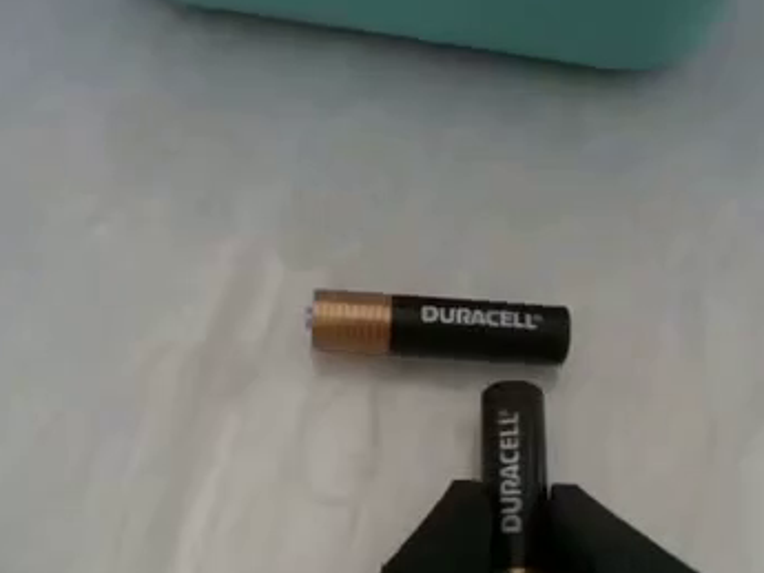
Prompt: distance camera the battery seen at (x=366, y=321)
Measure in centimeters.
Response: The camera is separated from the battery seen at (x=366, y=321) by 9.6 cm.

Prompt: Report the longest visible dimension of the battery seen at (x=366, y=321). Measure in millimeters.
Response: Tip to tip, the battery seen at (x=366, y=321) measures about 36 mm.

